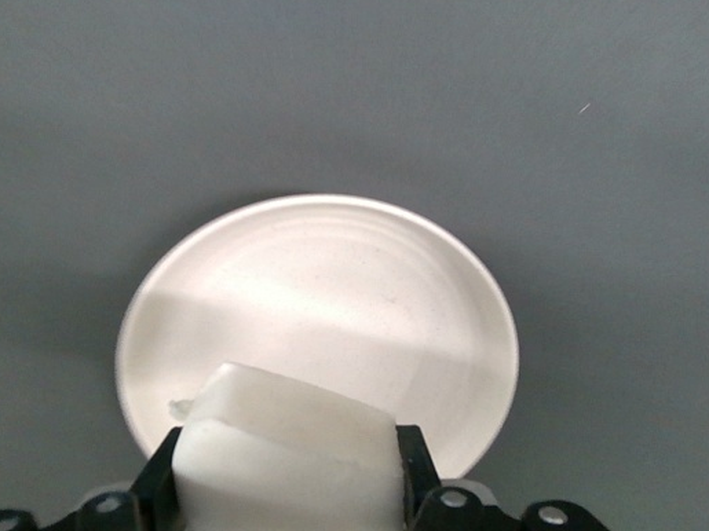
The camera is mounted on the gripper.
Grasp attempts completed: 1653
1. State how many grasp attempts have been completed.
1653 grasp attempts
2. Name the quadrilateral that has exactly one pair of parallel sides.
A trapezoid (trapezium in British English)
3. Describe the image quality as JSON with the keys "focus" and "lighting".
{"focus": "slightly soft", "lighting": "uneven, with a bright patch and soft shadows"}
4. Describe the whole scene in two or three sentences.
The view looks onto a plain grey surface with a round white dish near the middle. At the bottom edge, black parts with metal screws flank a whitish, smooth, blocky object that hides part of the dish. The rest of the surface is almost bare, apart from a tiny pale fleck at the upper right.
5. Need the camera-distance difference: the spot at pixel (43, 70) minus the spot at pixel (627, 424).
-103 millimetres.
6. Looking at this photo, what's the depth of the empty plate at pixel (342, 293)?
271 millimetres.
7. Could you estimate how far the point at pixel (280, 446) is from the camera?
123 millimetres.
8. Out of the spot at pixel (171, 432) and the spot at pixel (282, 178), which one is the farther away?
The spot at pixel (282, 178).
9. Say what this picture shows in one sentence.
A round white dish sits on a plain grey surface, with a pale, rounded blocky object between black gripper parts in front of it.
